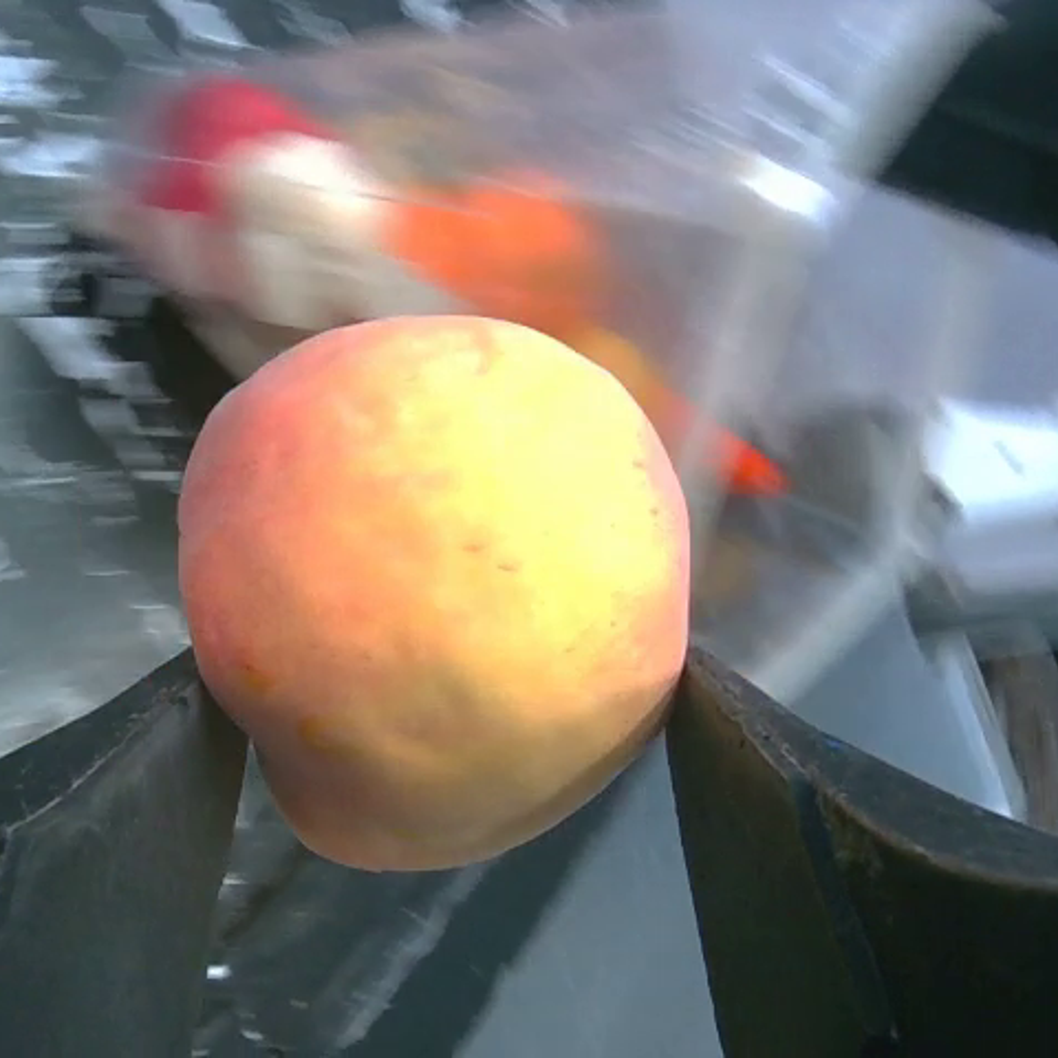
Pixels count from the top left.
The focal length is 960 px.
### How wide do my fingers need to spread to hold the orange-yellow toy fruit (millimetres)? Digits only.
64

